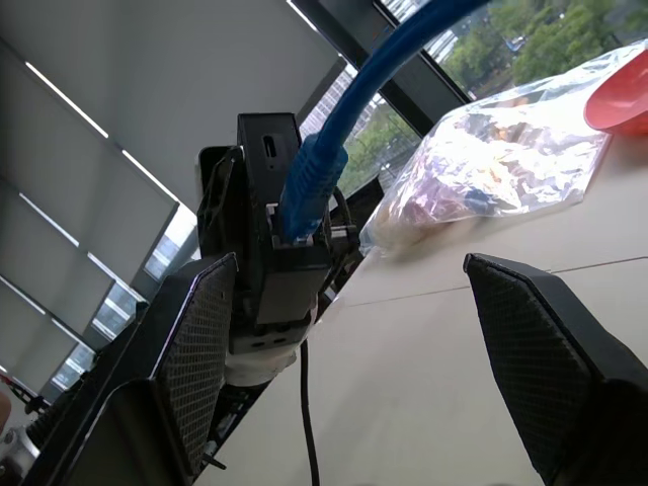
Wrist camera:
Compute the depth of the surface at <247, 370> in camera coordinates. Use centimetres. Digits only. 19.4
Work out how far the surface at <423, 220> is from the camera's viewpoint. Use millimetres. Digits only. 535
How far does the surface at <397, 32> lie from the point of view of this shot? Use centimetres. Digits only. 6.9
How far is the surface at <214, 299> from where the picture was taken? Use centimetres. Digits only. 8.3
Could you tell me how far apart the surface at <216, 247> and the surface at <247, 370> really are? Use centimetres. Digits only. 8.0
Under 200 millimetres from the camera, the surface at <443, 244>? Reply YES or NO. NO
